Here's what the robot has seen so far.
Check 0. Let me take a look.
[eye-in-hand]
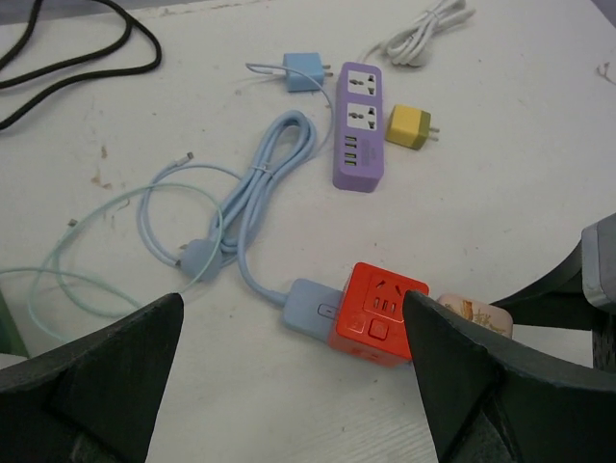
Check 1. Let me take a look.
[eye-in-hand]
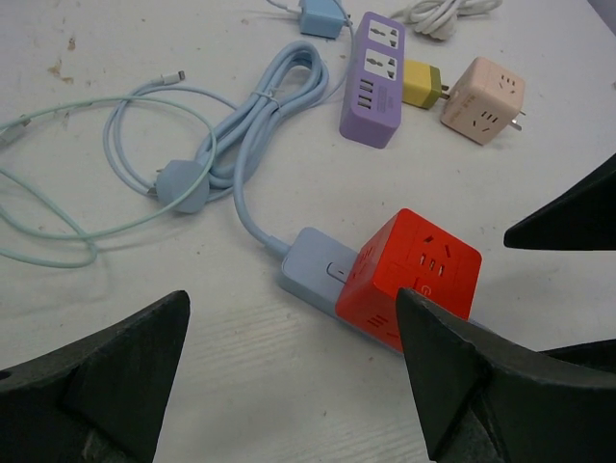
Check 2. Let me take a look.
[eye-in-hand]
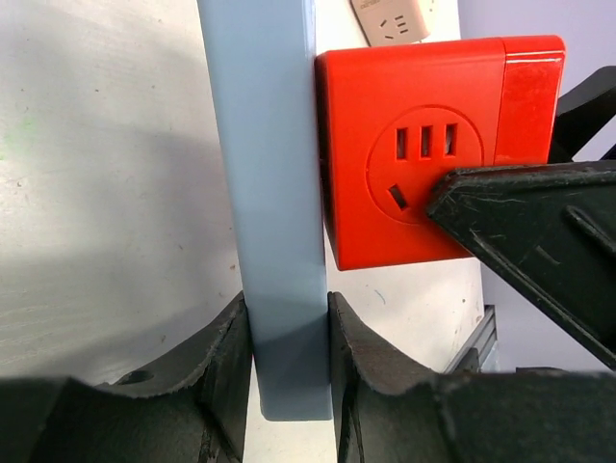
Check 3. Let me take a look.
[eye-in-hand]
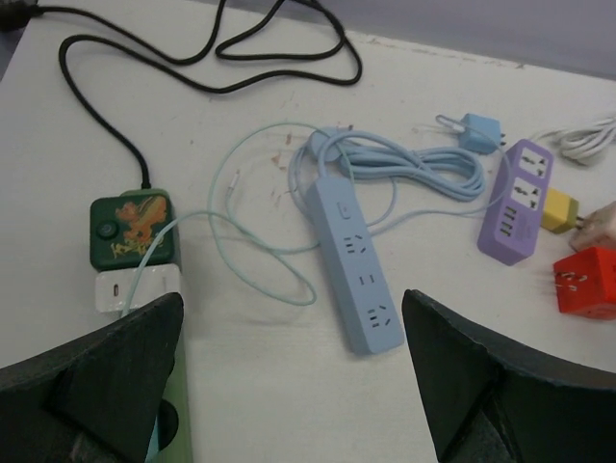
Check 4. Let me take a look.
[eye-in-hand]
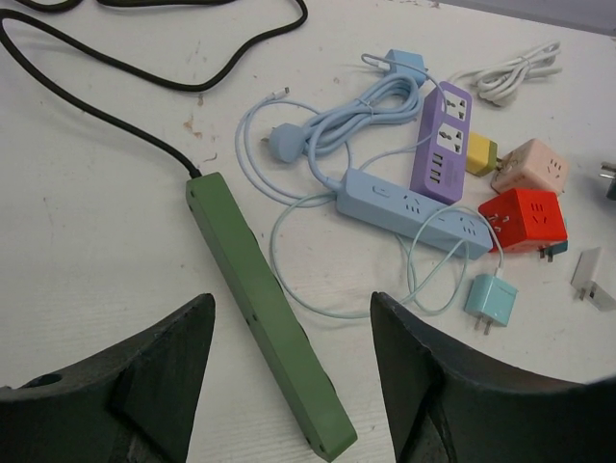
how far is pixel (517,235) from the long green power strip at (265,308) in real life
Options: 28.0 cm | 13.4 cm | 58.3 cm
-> 28.0 cm
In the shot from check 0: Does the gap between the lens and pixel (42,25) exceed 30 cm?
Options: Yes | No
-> Yes
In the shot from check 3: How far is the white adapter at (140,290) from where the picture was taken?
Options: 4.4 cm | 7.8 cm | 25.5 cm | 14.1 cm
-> 25.5 cm
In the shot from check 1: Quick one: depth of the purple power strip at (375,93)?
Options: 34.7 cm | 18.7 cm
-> 34.7 cm
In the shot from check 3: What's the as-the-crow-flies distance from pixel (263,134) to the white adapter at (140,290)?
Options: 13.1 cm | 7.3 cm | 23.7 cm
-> 23.7 cm
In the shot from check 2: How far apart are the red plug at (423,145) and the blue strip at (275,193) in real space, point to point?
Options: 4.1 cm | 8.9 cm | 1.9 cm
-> 4.1 cm
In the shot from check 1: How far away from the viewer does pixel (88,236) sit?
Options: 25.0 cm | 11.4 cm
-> 25.0 cm
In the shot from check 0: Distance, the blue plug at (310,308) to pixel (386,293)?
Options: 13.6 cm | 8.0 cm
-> 8.0 cm
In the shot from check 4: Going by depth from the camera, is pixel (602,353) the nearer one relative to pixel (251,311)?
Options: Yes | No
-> No
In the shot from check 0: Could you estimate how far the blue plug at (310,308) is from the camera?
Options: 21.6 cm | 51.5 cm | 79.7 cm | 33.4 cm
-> 33.4 cm
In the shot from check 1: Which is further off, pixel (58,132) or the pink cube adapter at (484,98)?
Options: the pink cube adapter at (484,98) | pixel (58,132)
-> the pink cube adapter at (484,98)
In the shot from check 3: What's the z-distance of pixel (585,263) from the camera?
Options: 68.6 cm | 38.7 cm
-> 38.7 cm
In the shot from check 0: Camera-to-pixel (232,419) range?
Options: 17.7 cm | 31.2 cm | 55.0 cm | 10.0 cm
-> 31.2 cm
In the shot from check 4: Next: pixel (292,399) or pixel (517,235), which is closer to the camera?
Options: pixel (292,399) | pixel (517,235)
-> pixel (292,399)
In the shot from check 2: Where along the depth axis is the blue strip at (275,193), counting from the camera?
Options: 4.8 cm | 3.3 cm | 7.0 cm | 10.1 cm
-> 10.1 cm
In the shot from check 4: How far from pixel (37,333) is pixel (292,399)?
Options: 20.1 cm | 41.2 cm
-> 20.1 cm
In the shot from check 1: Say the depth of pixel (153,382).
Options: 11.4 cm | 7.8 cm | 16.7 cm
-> 11.4 cm
